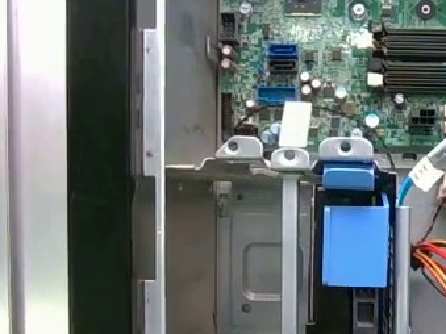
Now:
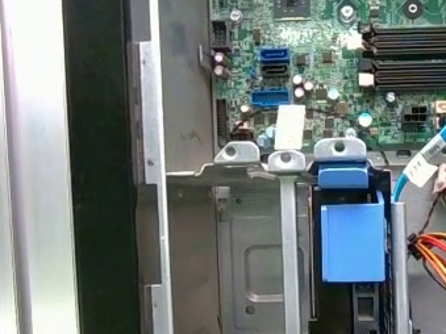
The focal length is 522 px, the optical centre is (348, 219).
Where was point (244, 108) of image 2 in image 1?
[249, 103]
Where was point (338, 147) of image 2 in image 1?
[344, 147]
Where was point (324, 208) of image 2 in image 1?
[327, 209]
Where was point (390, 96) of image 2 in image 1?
[398, 98]
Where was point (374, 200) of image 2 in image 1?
[379, 203]
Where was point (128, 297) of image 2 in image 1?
[120, 292]
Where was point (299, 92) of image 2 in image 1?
[306, 89]
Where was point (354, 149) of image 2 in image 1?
[361, 149]
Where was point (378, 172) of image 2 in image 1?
[384, 175]
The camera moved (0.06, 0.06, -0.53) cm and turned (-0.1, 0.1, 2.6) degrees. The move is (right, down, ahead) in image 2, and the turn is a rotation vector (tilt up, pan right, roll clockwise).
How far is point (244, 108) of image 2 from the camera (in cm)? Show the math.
In image 1: (249, 103)
Lens distortion: small
Corrected for the turn = (249, 103) rotated by (0.1, -0.1, -2.6) degrees = (243, 107)
Shift in x = 243 − 244 = -1 px, too small to triangulate
Estimated depth ≈ 30.2 cm
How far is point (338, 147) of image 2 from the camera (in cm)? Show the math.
In image 1: (344, 147)
Lens distortion: small
Corrected for the turn = (344, 147) rotated by (0.1, -0.1, -2.6) degrees = (340, 146)
Shift in x = 340 − 338 = 2 px, too small to triangulate
Estimated depth ≈ 17.5 cm
